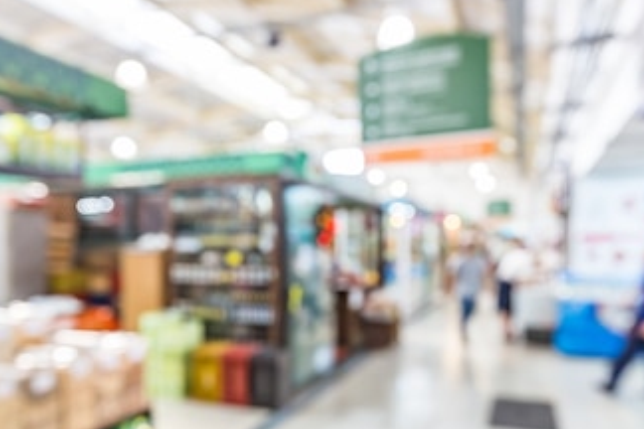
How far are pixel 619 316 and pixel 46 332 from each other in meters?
6.88

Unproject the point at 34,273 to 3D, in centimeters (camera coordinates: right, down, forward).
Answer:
(-243, 51, 451)

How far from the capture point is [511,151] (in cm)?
1620

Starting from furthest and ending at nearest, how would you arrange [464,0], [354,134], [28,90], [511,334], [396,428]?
1. [354,134]
2. [511,334]
3. [464,0]
4. [396,428]
5. [28,90]

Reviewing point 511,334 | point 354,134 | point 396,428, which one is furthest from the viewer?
point 354,134

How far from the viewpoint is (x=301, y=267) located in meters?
6.20

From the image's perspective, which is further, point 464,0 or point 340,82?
point 340,82

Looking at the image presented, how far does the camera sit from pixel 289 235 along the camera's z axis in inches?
231

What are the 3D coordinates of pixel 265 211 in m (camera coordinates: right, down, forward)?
(-0.65, -0.01, 6.17)

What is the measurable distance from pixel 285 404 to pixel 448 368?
8.85 feet

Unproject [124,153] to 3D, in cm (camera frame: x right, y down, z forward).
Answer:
(-565, -167, 1557)

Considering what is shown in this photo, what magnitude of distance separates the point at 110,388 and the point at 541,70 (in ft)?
28.3

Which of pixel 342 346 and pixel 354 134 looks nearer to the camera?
pixel 342 346

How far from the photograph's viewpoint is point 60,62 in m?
2.85

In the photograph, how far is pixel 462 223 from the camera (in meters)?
23.0

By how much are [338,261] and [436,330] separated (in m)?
2.94

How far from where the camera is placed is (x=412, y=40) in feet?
18.3

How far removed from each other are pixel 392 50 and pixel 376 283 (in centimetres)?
490

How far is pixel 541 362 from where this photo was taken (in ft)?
24.7

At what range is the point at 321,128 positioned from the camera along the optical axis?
13861 mm

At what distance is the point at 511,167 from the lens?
66.0ft

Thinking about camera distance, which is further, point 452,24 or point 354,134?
point 354,134

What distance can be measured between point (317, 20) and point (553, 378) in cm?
532
